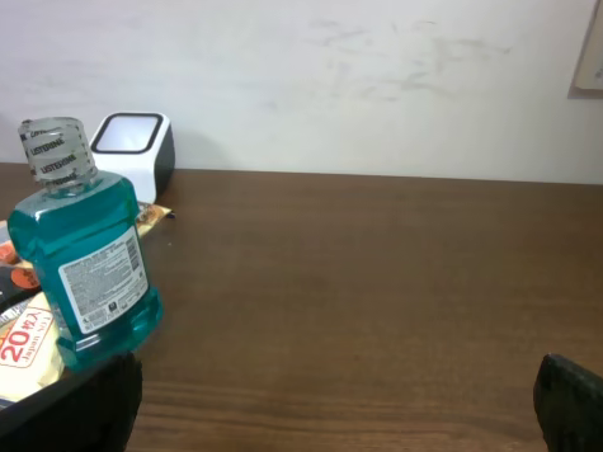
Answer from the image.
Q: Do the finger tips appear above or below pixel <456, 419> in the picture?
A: above
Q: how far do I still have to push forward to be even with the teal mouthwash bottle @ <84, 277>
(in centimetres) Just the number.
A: 14.9
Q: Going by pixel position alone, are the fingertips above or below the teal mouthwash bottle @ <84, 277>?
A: below
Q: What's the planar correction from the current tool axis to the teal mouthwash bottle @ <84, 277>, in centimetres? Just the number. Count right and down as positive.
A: (-16.1, 6.8)
